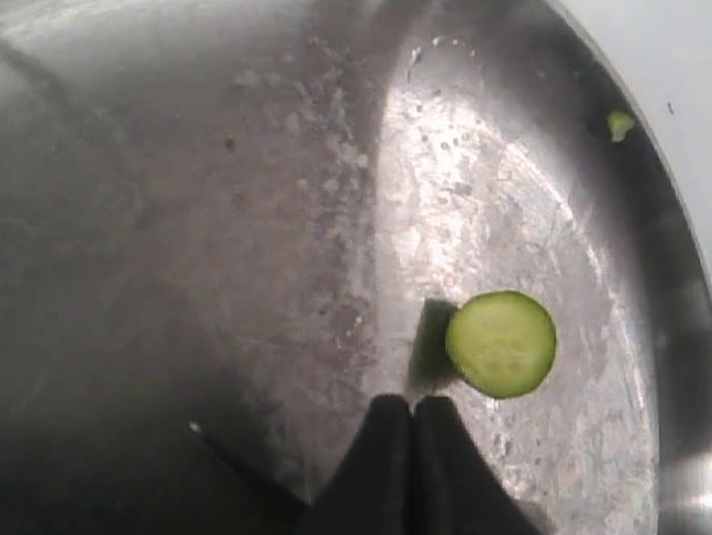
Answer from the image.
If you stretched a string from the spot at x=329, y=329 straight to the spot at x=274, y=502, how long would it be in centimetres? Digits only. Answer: 3
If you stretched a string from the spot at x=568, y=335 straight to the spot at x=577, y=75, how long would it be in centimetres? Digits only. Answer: 7
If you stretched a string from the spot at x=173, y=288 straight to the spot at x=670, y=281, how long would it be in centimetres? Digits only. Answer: 15
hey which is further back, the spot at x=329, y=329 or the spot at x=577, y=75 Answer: spot at x=577, y=75
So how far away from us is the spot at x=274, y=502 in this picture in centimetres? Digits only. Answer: 13
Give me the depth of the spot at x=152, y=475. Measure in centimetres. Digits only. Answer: 12
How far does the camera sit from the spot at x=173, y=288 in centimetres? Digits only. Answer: 12
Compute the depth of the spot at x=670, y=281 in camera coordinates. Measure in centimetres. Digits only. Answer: 21
